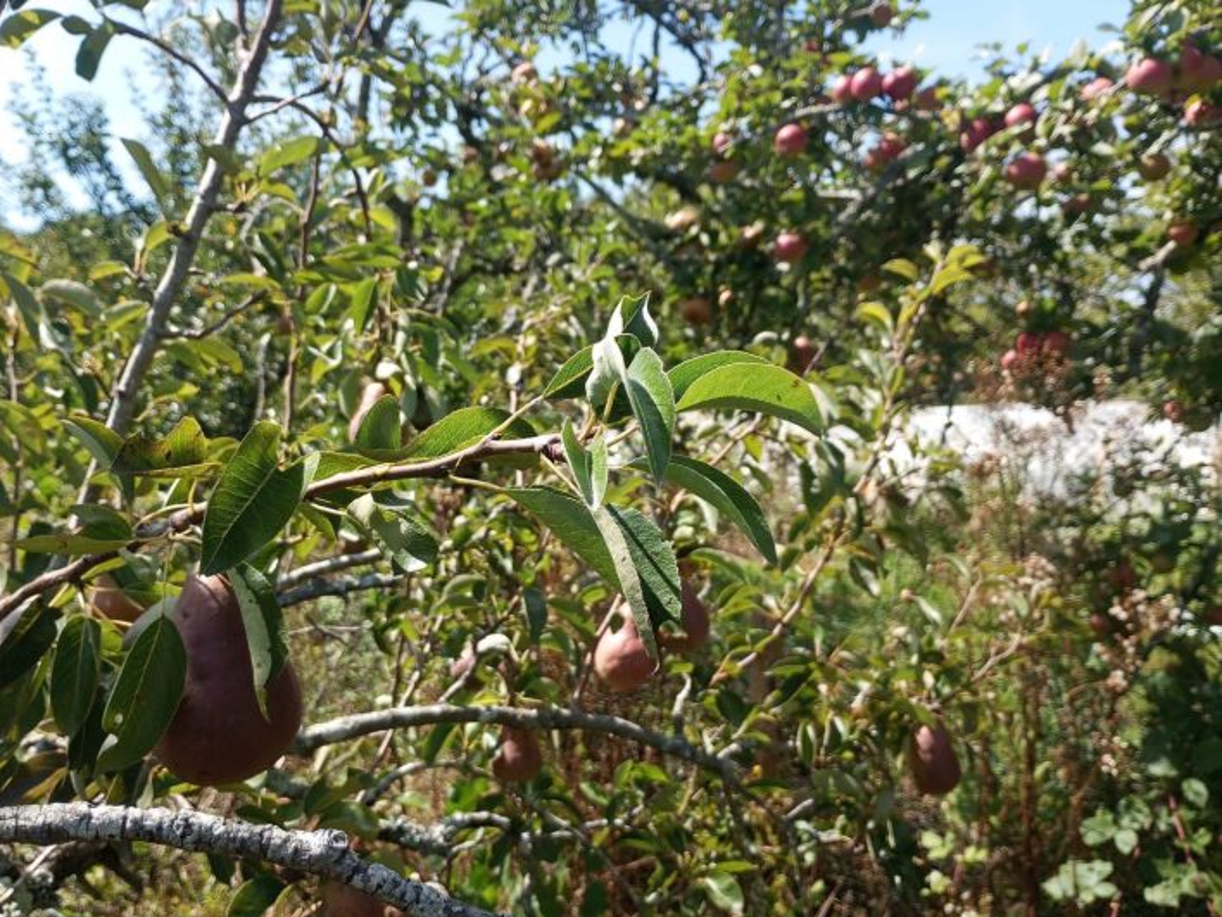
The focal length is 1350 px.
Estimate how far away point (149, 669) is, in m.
0.543
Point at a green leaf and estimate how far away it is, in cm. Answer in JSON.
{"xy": [613, 548], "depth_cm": 44.2}
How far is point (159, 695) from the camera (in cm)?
54.4
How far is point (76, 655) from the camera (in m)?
0.589
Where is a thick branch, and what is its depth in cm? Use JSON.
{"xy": [508, 719], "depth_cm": 86.5}
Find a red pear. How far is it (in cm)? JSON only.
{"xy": [225, 695], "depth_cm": 58.8}
